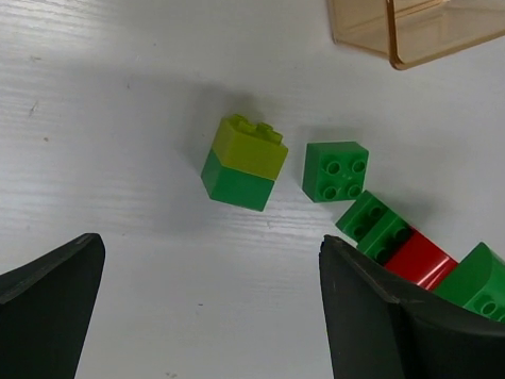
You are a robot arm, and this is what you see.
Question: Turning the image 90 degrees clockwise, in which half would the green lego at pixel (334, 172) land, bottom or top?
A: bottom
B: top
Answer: A: bottom

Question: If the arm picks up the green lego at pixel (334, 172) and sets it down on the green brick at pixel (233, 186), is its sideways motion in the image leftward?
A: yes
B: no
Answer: A: yes

